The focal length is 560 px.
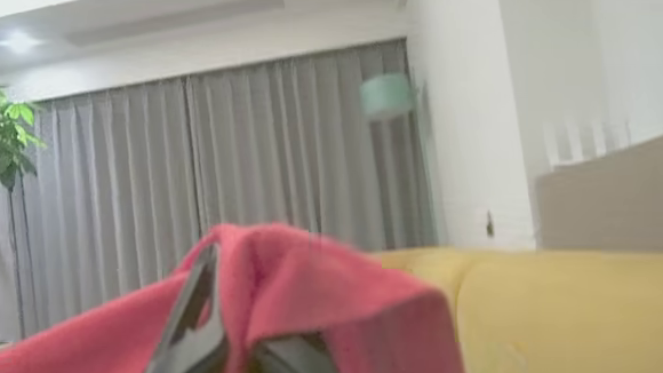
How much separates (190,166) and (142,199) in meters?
0.43

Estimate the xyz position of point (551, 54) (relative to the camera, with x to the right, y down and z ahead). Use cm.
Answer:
(68.8, -41.7, 194.2)

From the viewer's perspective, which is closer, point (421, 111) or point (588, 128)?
point (588, 128)

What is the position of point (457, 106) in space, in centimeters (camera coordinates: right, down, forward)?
(56.3, -35.9, 272.0)

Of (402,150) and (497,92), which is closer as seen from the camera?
(497,92)

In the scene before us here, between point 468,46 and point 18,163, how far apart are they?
2585 mm

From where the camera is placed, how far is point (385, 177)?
3.89m

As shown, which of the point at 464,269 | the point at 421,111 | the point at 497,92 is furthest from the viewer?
the point at 421,111

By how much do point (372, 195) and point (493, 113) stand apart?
1755mm

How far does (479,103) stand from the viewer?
2356 millimetres

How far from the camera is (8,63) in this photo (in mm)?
3972

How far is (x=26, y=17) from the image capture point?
340.1 centimetres

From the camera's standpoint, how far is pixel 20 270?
3.87 m

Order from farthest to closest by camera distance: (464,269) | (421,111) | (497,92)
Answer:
(421,111), (497,92), (464,269)

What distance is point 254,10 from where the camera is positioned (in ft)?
12.65

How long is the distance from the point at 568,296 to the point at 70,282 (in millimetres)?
3769

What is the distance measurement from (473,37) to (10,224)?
3.46 m

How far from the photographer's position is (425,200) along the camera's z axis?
3.85 m

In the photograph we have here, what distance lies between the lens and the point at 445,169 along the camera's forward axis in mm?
3138

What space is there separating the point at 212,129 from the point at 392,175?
129.1 centimetres

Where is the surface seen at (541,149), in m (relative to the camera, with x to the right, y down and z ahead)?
(0.647, -0.113, 1.901)

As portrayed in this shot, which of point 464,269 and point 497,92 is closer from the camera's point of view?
point 464,269

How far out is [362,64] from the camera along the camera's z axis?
398.7cm
